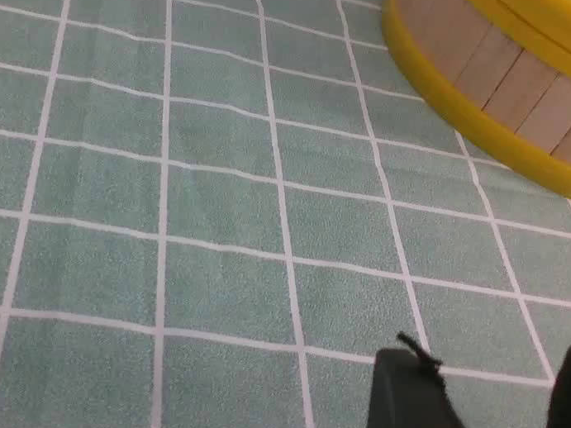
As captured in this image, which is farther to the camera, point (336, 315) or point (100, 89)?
point (100, 89)

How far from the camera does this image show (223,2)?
379mm

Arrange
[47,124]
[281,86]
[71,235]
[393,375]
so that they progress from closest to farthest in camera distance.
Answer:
1. [393,375]
2. [71,235]
3. [47,124]
4. [281,86]

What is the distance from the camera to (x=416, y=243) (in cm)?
30.4

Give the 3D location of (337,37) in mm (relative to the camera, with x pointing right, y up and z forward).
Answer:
(27, 91, 393)

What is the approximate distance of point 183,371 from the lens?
225mm

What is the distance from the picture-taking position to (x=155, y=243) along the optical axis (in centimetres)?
25.6

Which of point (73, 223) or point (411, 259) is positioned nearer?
point (73, 223)

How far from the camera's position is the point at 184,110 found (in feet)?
1.019

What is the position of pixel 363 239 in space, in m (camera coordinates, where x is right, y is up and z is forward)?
(0.030, -0.010, 0.294)

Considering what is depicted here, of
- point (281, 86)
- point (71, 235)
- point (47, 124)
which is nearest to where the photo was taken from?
point (71, 235)

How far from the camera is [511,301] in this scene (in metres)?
0.300

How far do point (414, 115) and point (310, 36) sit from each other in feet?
0.222

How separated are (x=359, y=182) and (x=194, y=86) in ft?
0.270

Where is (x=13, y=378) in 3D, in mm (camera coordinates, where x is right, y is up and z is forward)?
(-76, -46, 203)

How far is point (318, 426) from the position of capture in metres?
0.229

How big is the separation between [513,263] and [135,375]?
170 mm

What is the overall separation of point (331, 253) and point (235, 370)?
2.73 inches

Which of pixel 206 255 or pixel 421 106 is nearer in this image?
pixel 206 255

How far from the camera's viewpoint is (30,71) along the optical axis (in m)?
0.293

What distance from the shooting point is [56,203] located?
0.825 feet

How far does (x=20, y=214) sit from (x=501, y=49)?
0.221 meters

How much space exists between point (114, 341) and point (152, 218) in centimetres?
5.5
